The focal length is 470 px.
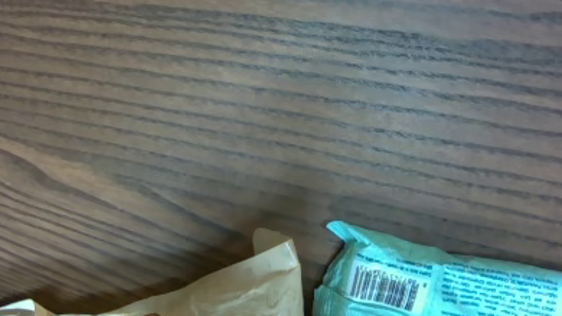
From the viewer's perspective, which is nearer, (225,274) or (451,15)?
(225,274)

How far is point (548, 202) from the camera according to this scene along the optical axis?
8.12 inches

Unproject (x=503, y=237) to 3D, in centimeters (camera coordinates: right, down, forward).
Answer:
(9.3, 3.4, 20.7)

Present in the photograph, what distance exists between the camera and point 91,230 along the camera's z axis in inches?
8.43

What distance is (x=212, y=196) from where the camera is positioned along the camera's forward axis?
21.1 centimetres

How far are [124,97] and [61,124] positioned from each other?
0.03m

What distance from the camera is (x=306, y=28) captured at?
0.681 ft

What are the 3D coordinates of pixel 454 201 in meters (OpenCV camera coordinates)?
(0.073, 0.019, 0.208)

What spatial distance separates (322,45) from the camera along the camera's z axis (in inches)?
8.17

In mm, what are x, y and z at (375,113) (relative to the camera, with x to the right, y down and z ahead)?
(40, -19, 208)

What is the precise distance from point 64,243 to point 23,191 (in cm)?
3.2

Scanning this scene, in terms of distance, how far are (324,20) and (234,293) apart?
120 mm

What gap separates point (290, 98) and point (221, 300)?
0.300 ft

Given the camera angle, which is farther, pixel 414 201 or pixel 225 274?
pixel 414 201

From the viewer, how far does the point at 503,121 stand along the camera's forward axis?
0.676ft

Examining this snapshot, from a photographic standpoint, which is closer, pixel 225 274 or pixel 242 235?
pixel 225 274

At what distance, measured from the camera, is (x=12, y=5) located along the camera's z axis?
212 millimetres

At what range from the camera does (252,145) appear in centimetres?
21.0

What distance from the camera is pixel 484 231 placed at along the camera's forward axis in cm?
20.8

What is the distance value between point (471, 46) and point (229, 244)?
13.3 centimetres

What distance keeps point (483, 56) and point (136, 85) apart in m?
0.15
